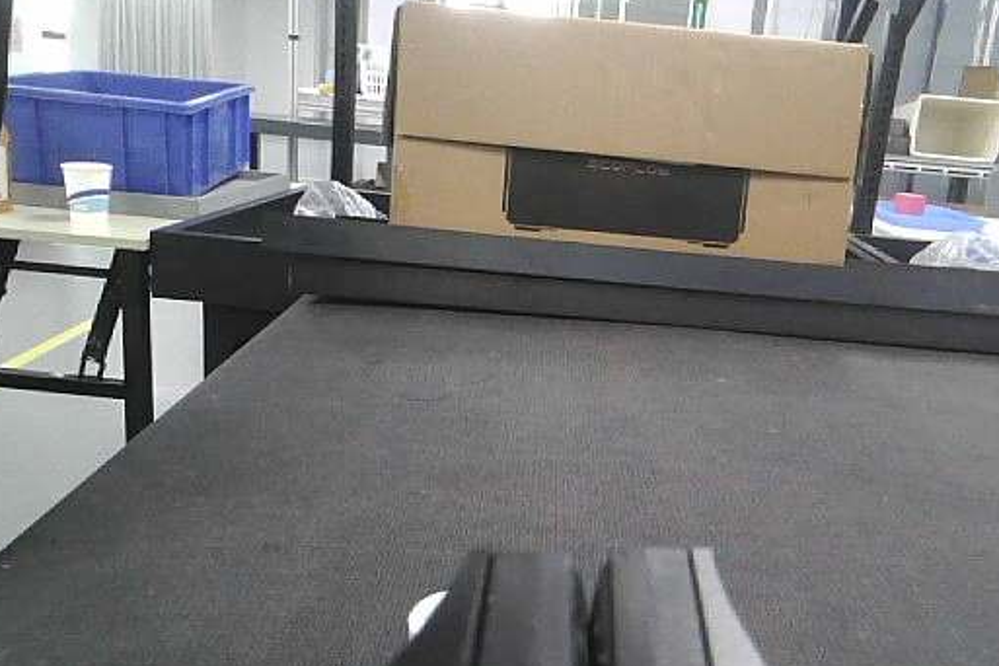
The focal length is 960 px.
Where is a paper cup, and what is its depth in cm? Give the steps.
Pixel: (86, 187)
Edge pixels: (86, 162), (86, 224)
Span in pixels = 224 - 162 = 62 px
Real span ≈ 9.2 cm
Distance from the camera = focal length × real span / span in pixels = 960 × 9.2 / 62 = 142.5 cm
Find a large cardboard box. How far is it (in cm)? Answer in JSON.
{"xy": [624, 131], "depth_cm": 93.3}
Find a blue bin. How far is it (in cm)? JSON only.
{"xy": [129, 127], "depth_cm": 149.9}
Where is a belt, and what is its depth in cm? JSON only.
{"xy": [750, 462], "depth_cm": 63.8}
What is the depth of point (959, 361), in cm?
92.3
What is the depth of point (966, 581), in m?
0.501
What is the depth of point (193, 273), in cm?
135.7
